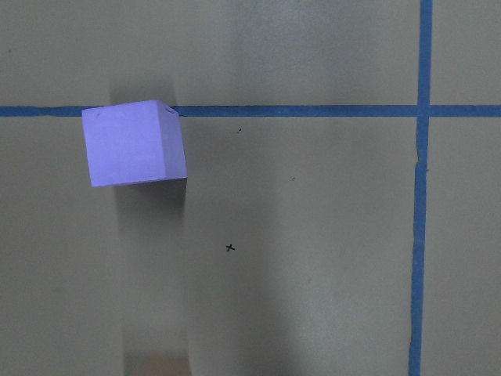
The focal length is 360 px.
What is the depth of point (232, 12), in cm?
31.9
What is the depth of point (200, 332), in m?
0.334
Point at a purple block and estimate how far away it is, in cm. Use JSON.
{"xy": [133, 139], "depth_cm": 27.2}
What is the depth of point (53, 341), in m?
0.345
